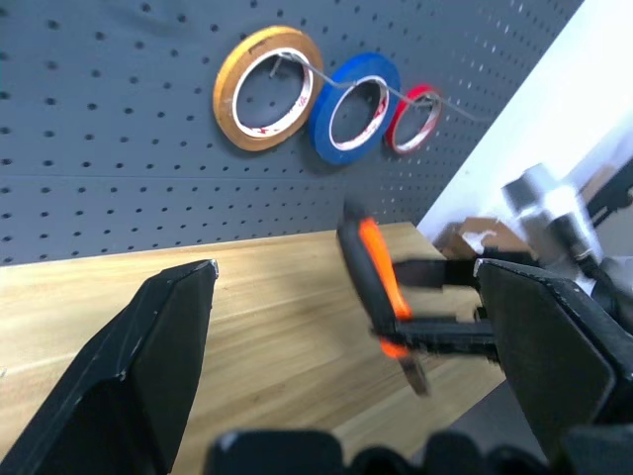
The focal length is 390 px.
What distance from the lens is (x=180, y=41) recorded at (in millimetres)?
263

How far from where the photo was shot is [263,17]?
0.919ft

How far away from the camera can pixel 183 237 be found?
1.339 feet

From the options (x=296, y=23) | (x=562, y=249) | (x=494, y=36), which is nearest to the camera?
(x=562, y=249)

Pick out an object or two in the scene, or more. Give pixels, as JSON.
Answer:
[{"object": "pliers", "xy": [381, 287]}]

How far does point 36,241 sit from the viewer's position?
0.32 metres

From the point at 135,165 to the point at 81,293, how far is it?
119mm

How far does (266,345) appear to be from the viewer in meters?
0.37

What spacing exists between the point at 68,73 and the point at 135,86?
40 millimetres

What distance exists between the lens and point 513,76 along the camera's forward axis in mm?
535

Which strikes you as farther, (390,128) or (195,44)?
(390,128)

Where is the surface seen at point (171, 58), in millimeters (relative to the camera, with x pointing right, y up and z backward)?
(-100, 126, -268)

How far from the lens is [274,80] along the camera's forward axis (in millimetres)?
323

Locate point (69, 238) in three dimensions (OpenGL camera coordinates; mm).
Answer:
(-212, 1, -331)

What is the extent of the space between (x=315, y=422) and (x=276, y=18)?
0.33 meters

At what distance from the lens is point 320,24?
1.017 ft

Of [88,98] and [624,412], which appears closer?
[624,412]

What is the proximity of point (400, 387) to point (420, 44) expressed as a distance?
0.35 m
